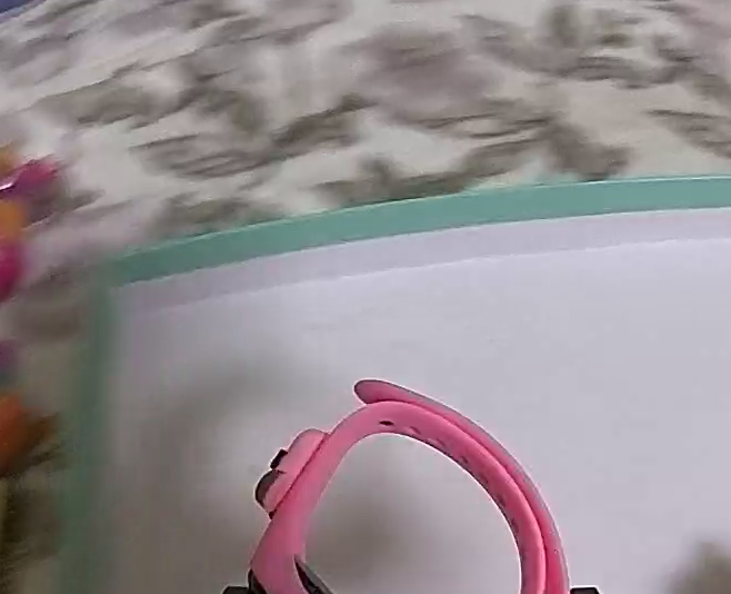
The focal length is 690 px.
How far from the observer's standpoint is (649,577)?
162mm

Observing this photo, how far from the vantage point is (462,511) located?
18.1cm

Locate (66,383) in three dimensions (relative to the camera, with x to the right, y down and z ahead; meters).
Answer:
(-0.107, 0.027, 0.227)

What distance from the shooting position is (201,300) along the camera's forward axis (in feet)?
0.75

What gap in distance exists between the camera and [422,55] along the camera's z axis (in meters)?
0.29

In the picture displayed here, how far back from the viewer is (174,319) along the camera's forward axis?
0.23 metres

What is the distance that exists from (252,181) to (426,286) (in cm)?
8.5

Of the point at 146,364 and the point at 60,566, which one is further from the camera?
the point at 146,364

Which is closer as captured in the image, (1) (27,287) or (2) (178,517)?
(2) (178,517)

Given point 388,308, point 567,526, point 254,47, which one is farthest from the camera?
point 254,47

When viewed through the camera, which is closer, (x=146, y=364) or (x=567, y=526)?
(x=567, y=526)

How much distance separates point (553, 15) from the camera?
0.966 feet

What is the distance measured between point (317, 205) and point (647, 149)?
0.13m

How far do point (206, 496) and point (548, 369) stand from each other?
11.0 cm

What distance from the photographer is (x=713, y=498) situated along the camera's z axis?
0.17 metres

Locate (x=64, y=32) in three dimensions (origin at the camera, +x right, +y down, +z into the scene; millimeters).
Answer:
(-175, -162, 355)

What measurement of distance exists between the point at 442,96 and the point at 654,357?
13.8 centimetres

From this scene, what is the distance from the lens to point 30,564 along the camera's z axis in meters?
0.19

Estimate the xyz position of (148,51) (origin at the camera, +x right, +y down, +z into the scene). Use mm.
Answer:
(-111, -129, 325)

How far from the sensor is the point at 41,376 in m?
0.23

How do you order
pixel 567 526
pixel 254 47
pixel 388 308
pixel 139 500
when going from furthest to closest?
pixel 254 47, pixel 388 308, pixel 139 500, pixel 567 526

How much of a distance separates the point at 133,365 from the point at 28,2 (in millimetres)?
321

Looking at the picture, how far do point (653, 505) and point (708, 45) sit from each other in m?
0.22
